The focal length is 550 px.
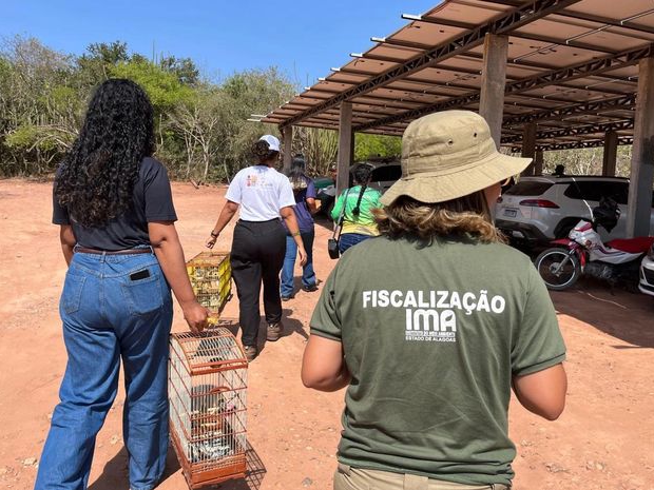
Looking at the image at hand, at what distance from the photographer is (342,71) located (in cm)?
1179

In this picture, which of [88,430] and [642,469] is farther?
[642,469]

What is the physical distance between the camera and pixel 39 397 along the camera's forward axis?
4.08m

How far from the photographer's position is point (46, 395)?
412 cm

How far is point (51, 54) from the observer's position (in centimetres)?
3271

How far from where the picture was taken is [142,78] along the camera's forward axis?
28945mm

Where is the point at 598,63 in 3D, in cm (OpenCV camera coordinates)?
(494, -330, 993)

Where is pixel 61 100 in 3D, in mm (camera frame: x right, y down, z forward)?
(-13167, -7174, 27366)

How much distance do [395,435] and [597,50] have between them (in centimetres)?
972

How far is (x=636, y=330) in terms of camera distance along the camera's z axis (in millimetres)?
6231

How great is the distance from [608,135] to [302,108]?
11.0 m

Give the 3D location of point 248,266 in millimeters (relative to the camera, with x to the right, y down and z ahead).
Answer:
(-665, 179, 4651)

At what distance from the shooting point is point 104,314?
243cm

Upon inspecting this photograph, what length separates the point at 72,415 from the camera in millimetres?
2493

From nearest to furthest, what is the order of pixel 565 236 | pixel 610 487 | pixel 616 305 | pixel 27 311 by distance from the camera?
pixel 610 487 < pixel 27 311 < pixel 616 305 < pixel 565 236

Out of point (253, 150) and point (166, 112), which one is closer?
point (253, 150)

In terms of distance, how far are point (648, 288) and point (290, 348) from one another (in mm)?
4689

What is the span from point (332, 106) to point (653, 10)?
9.64 meters

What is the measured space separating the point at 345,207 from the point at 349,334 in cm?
399

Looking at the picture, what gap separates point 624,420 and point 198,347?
312 cm

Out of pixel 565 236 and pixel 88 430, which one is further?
pixel 565 236

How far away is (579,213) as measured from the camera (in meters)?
9.83

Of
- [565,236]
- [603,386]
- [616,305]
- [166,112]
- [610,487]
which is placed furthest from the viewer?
[166,112]
